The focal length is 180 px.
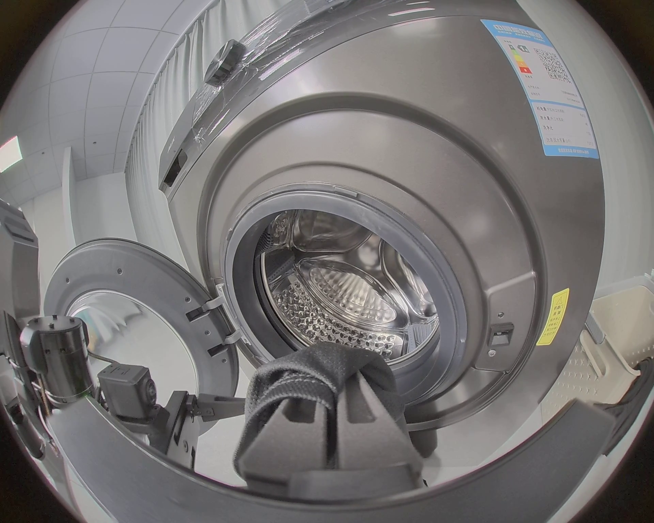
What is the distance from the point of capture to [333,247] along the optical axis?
49.5 centimetres

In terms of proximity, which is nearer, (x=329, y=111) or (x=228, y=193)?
(x=329, y=111)

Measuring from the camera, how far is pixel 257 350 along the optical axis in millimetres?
295

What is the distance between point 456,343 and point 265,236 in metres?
0.272

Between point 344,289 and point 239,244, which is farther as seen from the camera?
point 344,289

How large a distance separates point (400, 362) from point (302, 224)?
0.429 metres

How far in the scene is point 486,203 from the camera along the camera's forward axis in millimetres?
88

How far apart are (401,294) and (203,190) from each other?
0.480 m

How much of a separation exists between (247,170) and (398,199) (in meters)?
0.158

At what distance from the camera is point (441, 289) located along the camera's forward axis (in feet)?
0.391

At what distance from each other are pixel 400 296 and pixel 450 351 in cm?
33.2

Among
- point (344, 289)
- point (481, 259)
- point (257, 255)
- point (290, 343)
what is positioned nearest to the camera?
point (481, 259)

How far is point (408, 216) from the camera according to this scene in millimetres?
119

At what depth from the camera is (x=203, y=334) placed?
258 millimetres

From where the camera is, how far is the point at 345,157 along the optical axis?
12.4 centimetres

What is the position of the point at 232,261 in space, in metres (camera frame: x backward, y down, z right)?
(-0.231, 0.000, -0.134)

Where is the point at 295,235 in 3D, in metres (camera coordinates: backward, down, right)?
(-0.541, -0.079, -0.099)

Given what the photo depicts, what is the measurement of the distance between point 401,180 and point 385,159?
1.9 centimetres

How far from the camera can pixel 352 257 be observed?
1.571 ft

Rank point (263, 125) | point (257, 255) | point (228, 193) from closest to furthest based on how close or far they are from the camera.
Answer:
point (263, 125)
point (228, 193)
point (257, 255)

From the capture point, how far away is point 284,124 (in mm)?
130

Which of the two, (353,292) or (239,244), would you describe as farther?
(353,292)

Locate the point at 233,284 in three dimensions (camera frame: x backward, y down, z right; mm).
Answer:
(-255, 36, -146)
